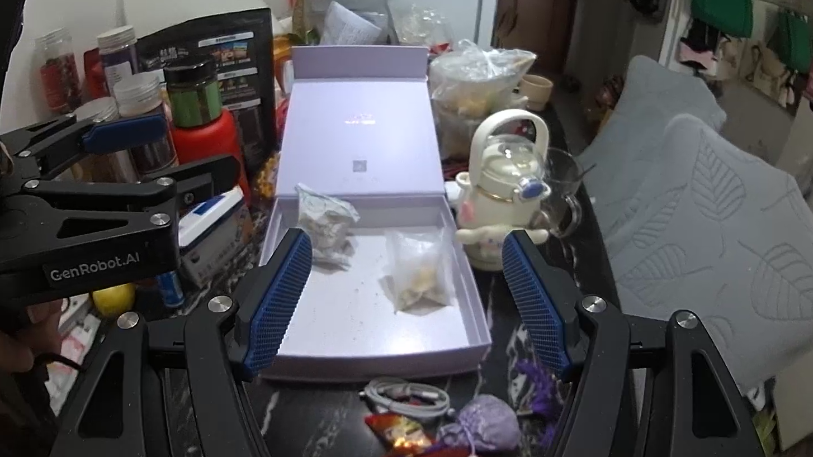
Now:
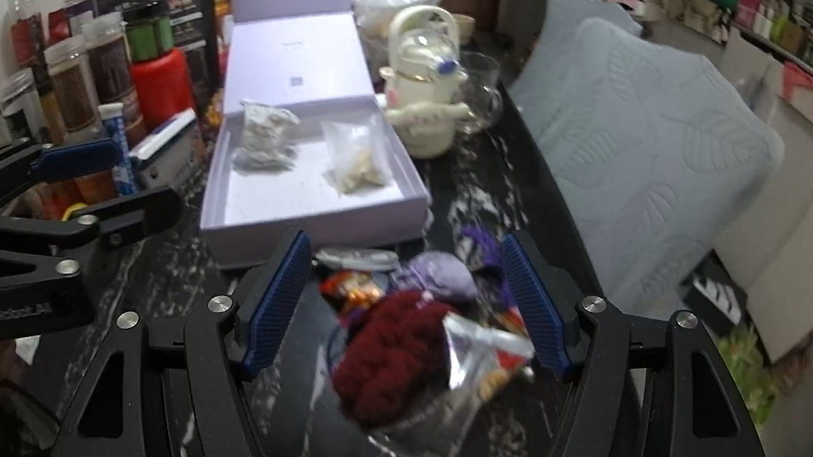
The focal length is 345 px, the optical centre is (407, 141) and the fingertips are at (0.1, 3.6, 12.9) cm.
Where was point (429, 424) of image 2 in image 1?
out of view
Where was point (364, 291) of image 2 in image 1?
[411, 441]
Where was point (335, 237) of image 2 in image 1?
[387, 369]
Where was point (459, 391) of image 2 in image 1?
out of view
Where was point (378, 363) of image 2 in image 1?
out of view
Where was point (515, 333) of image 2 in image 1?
out of view
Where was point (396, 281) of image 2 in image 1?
[444, 436]
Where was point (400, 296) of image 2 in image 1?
[445, 455]
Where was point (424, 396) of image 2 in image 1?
out of view
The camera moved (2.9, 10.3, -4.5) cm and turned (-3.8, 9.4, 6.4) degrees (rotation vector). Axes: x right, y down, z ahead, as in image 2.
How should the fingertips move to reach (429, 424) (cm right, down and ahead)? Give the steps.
In image 1: out of view, so can't triangulate
Estimated depth ≈ 16.2 cm
Right of the camera ≈ 1.4 cm
Down from the camera ≈ 17.7 cm
From the fingertips = (right, down, depth) − fingertips = (1.4, 17.7, 16.2) − (0.1, 3.6, 12.9) = (1.3, 14.1, 3.3) cm
Between the fingers? no
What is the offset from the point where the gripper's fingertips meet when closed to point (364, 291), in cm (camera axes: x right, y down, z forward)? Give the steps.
In image 1: (411, 441)
Lens distortion: too large to triangulate
Estimated depth ≈ 25.5 cm
Right of the camera ≈ -3.4 cm
Down from the camera ≈ 11.9 cm
From the fingertips = (right, down, depth) − fingertips = (-3.4, 11.9, 25.5) − (0.1, 3.6, 12.9) = (-3.5, 8.3, 12.6) cm
Between the fingers? no
